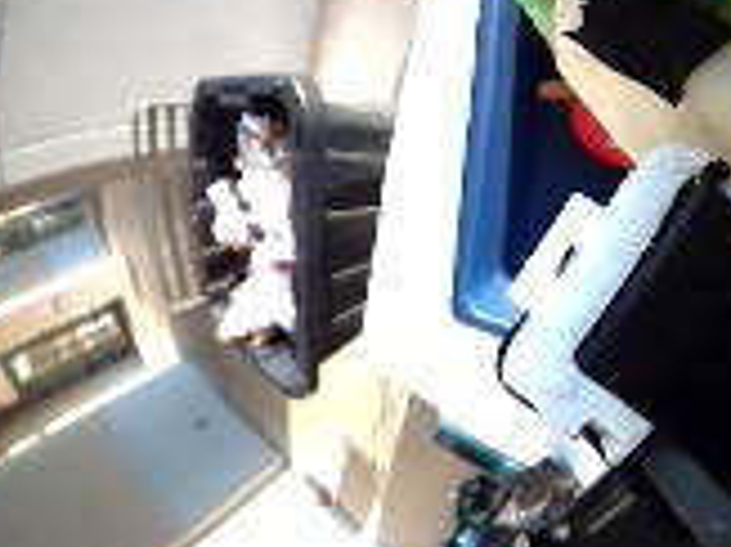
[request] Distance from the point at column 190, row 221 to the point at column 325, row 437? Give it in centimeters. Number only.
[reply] 207.4
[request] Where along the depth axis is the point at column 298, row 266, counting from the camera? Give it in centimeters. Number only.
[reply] 48.3
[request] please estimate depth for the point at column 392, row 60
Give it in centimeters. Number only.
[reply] 112.1
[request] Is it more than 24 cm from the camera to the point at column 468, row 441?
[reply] Yes.
